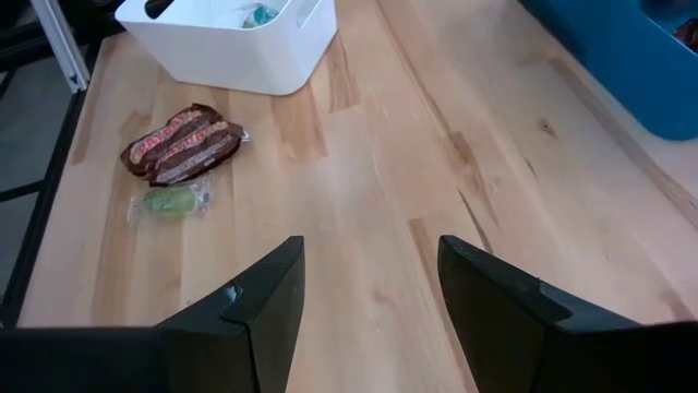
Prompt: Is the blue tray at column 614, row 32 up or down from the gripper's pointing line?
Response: up

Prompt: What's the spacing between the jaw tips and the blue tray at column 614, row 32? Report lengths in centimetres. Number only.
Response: 26.6

